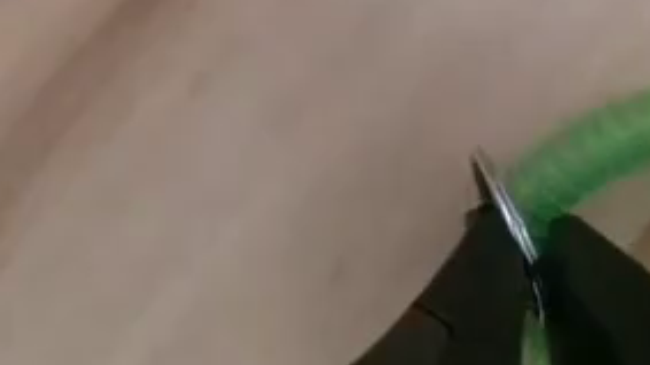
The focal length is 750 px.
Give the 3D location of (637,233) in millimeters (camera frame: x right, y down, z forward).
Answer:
(47, 8, 106)

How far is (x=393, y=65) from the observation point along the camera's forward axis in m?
0.11

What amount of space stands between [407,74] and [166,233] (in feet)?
0.13

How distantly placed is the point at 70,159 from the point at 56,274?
16 millimetres

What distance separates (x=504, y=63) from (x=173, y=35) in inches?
1.85

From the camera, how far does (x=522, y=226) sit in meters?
0.10

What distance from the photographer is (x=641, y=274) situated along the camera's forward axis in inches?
3.06

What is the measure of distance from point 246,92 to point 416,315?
0.156 feet

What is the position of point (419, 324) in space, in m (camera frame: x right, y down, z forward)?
(0.009, 0.013, 0.071)

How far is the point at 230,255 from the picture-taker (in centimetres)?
11.1

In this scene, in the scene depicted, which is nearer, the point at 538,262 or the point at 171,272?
the point at 538,262

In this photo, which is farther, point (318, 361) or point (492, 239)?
point (318, 361)

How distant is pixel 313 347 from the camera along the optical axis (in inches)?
4.41

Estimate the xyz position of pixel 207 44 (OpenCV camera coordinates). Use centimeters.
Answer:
(-1.6, -2.0, 10.8)

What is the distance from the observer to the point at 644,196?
0.11 metres

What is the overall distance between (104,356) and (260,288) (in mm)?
24

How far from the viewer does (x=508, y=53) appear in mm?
106

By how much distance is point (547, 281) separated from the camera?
8.8 cm

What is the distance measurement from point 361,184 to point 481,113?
0.066ft

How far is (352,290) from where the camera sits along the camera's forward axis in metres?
0.11
